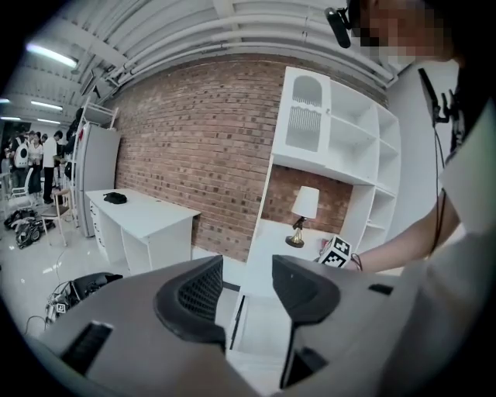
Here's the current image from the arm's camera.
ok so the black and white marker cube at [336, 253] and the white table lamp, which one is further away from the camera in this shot The white table lamp
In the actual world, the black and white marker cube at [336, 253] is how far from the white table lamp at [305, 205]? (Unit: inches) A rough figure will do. Around 17 inches
